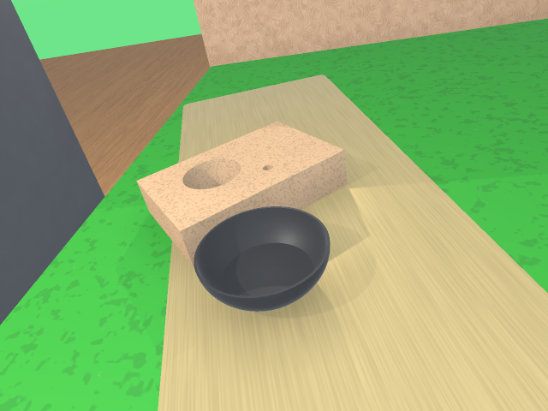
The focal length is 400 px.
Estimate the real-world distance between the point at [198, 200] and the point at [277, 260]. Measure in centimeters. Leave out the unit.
7.9
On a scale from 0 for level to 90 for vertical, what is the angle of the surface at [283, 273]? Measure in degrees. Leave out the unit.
0
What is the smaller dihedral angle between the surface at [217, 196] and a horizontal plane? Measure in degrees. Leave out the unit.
0
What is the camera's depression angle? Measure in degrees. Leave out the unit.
34
